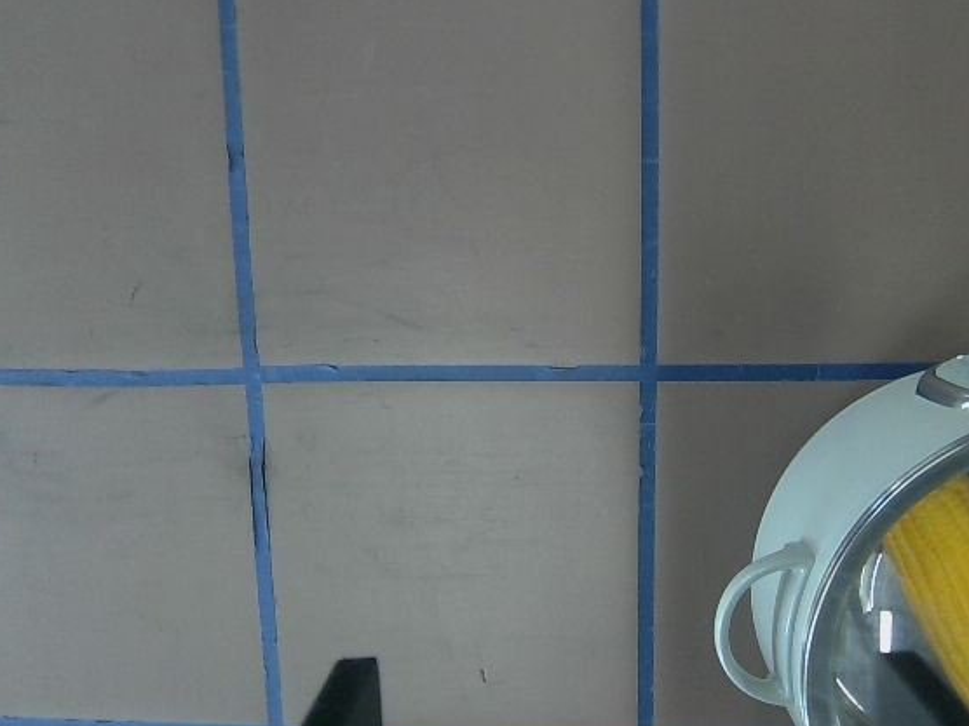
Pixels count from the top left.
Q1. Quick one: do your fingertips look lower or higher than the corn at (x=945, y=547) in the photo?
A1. lower

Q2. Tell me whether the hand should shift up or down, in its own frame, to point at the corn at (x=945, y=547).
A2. down

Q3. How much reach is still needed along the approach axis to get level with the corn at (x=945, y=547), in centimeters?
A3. about 21.6cm

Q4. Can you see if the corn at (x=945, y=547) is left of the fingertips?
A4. no

